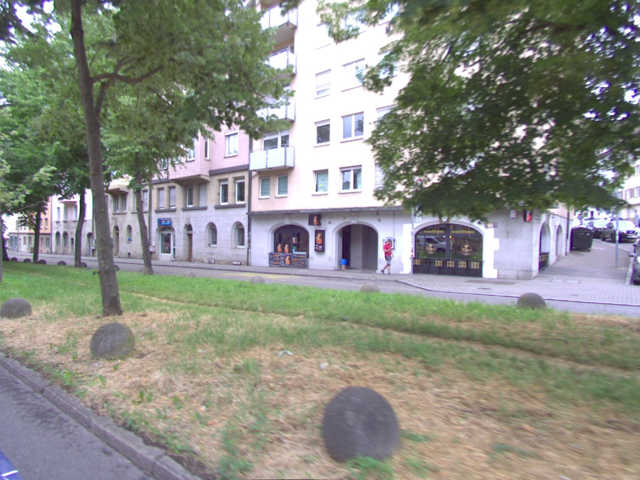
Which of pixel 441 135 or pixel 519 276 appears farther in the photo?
pixel 519 276

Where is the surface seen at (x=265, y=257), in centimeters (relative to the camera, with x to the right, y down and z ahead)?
(-357, 111, 2562)

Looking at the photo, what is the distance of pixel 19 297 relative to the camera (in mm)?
8493

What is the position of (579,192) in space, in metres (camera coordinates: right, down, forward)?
(3.01, -0.54, 4.86)

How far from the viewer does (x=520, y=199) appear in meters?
4.97

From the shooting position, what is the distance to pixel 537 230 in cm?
1659

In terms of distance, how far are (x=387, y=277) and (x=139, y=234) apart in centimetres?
2737

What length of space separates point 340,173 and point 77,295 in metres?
15.5

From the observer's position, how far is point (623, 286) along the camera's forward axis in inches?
557

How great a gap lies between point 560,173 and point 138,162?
560 inches

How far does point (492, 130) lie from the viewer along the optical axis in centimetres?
530

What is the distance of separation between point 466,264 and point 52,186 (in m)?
20.0

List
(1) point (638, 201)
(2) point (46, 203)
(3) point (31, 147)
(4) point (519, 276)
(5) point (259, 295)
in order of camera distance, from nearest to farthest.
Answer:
(1) point (638, 201)
(5) point (259, 295)
(4) point (519, 276)
(3) point (31, 147)
(2) point (46, 203)

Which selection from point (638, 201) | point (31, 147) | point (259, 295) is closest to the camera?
point (638, 201)

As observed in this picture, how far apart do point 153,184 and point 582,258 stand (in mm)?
22044

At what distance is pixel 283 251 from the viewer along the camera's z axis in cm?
2524

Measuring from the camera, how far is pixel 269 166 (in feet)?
79.4

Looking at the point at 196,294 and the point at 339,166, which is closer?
the point at 196,294

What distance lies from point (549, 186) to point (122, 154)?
17.8 metres

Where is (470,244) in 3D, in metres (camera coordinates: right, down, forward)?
(8.12, 0.23, 22.23)

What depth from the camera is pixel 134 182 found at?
37.1 meters

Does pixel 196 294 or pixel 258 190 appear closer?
pixel 196 294

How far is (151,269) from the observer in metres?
15.2
